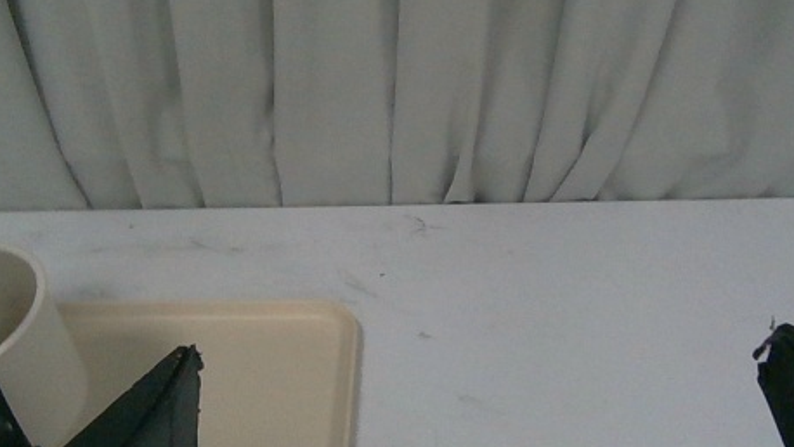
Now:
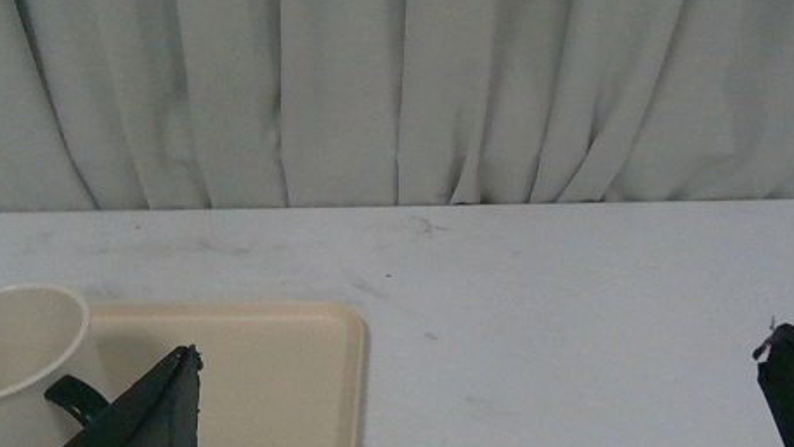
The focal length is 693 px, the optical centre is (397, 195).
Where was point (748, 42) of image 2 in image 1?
[741, 40]
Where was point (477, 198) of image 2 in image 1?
[471, 197]
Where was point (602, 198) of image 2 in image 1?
[596, 197]
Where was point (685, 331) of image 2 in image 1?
[679, 329]
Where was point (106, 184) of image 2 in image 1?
[99, 184]
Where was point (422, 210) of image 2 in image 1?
[415, 209]
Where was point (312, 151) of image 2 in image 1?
[306, 150]
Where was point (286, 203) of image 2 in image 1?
[280, 202]
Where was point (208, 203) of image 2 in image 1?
[201, 202]
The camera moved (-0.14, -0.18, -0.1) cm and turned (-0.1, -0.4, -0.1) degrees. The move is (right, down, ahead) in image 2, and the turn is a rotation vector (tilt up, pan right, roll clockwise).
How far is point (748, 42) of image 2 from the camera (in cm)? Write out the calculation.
Match in image 1: (741, 40)
Lens distortion: small
Corrected for the turn = (741, 40) rotated by (0.1, 0.4, 0.1) degrees = (747, 39)
Shift in y = 39 - 42 = -3 px, too small to triangulate
Depth ≈ 53.5 cm
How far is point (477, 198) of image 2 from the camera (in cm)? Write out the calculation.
Match in image 1: (471, 197)
Lens distortion: small
Corrected for the turn = (471, 197) rotated by (0.1, 0.4, 0.1) degrees = (476, 196)
Shift in y = 196 - 198 = -2 px, too small to triangulate
Depth ≈ 62.9 cm
